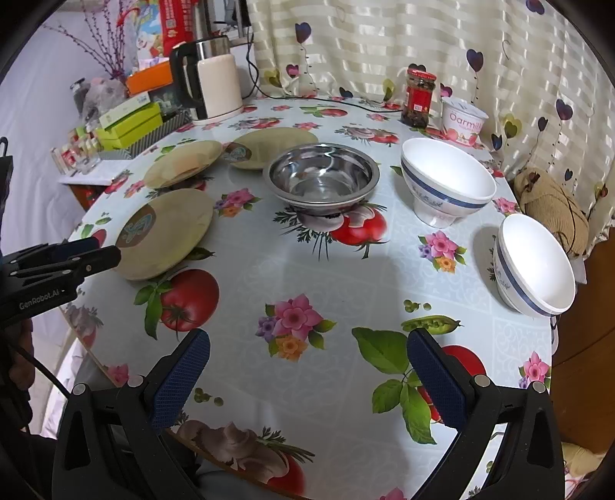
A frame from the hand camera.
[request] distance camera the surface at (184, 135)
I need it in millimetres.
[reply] around 463 millimetres
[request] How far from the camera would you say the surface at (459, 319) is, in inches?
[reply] around 6.9 inches
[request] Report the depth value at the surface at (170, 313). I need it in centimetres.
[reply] around 19.3 centimetres
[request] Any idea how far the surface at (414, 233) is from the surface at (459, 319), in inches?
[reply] around 4.1 inches
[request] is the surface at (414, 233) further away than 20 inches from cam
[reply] no
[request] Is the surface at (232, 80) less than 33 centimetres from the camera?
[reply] no
